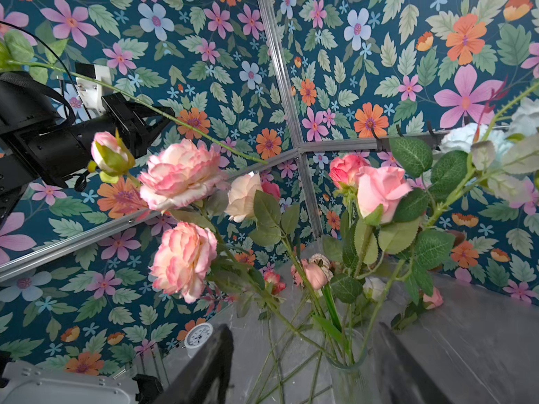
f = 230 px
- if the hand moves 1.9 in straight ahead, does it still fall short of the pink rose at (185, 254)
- Yes
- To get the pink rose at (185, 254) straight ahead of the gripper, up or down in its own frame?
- Down
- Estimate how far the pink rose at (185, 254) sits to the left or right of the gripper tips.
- Left: 9.6 cm
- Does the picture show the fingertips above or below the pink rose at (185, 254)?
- Below
